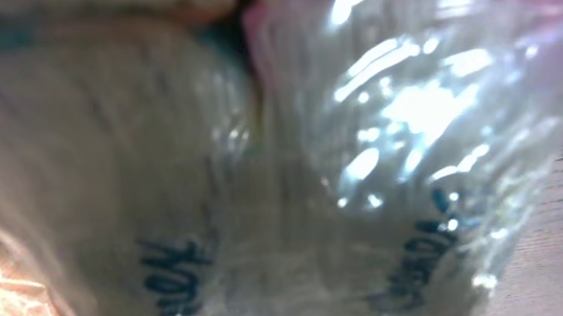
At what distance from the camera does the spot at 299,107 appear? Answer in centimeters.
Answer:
10.4 centimetres, roughly.
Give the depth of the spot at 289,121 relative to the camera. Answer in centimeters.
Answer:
The spot at 289,121 sits about 10.6 centimetres away.
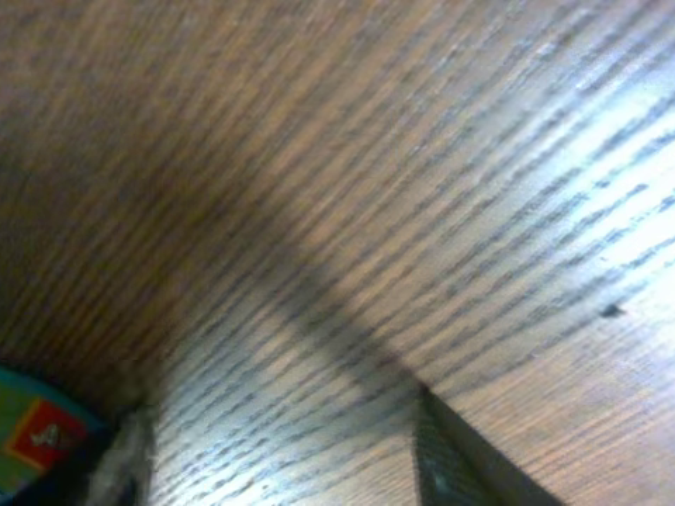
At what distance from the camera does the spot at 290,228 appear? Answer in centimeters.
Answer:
7.7 centimetres, roughly.
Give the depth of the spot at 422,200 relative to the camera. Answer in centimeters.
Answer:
The spot at 422,200 sits about 7.6 centimetres away.
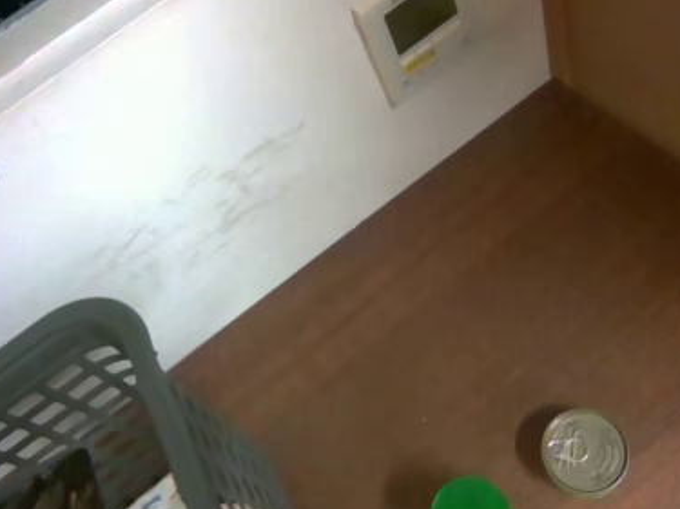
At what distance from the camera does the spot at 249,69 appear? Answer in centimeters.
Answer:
55.4 centimetres, roughly.
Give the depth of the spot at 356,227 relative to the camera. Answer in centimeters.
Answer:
The spot at 356,227 sits about 76.7 centimetres away.
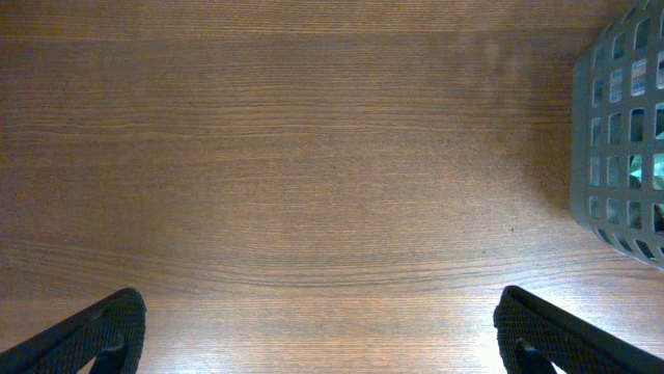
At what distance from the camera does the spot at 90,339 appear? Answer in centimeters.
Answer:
7.2 centimetres, roughly.
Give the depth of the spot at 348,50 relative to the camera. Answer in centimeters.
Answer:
The spot at 348,50 sits about 35.2 centimetres away.
